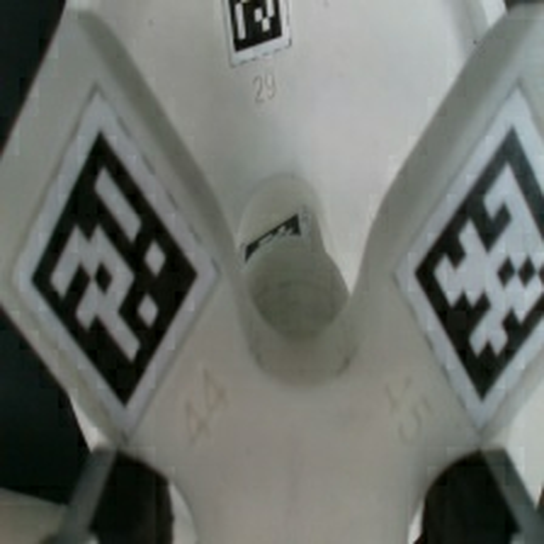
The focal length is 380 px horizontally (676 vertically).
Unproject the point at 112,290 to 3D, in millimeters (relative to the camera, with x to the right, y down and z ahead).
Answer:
(-26, 2, 61)

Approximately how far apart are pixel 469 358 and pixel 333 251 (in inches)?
4.45

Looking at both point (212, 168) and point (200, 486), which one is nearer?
point (200, 486)

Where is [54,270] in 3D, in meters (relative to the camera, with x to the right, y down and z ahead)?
(-0.034, 0.000, 0.059)

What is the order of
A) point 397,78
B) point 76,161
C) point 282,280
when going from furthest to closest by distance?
point 397,78 > point 282,280 > point 76,161

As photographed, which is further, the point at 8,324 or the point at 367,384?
the point at 8,324

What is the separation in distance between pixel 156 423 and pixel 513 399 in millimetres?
61

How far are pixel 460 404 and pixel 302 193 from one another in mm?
106

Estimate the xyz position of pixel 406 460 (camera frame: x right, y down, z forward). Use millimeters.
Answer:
(24, 20, 70)

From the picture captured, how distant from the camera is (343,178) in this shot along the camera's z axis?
0.17m

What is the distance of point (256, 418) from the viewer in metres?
0.07

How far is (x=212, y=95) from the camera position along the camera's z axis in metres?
0.16

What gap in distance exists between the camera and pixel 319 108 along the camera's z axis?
16.5 centimetres

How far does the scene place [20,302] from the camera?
60 mm

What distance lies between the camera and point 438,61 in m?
0.16

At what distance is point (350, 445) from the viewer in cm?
6.9

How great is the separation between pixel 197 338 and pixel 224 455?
0.56 inches

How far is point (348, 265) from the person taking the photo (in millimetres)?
178

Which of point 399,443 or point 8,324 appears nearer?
point 399,443

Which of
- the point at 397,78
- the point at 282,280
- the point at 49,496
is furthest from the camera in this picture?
the point at 49,496

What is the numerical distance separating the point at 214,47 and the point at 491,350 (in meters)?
0.13

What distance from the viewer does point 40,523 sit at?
0.20 metres
